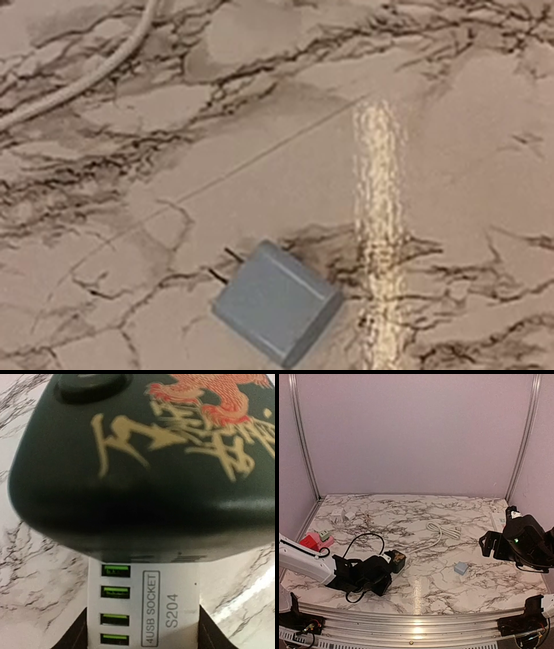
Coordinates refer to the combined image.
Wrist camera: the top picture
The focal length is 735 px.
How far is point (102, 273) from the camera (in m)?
0.36
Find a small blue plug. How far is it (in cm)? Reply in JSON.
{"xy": [278, 305], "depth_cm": 30.6}
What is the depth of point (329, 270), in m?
0.33
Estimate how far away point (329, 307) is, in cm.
30.8
